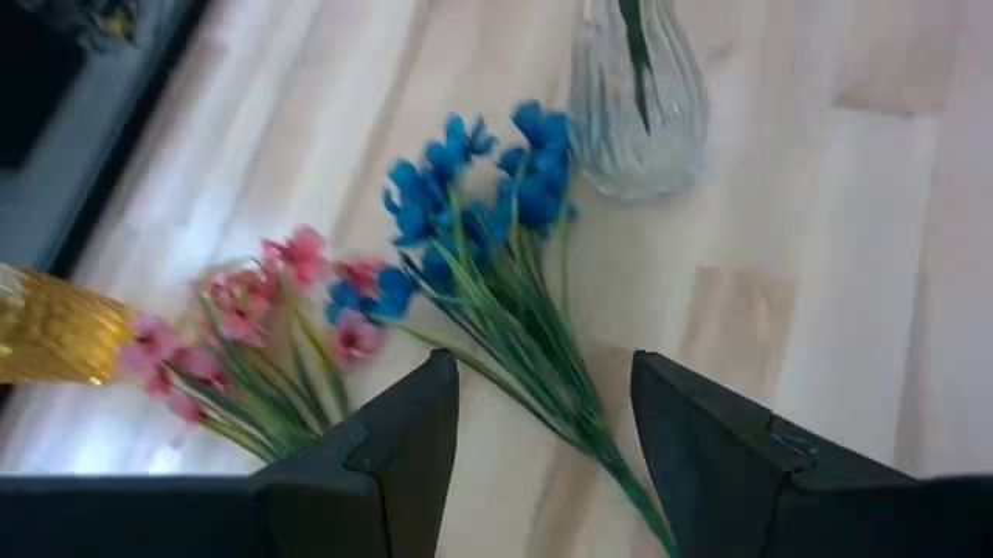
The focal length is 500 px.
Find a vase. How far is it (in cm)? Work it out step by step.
Position in the image: (640, 109)
Endpoints: (570, 100), (706, 100)
Apparent size = 706 - 570 = 136 px
Real size ≈ 6.2 cm
Depth = focal length · real size / apparent size = 500 · 6.2 / 136 = 22.8 cm
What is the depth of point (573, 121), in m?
0.247
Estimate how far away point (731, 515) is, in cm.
6.9
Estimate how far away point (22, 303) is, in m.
0.299
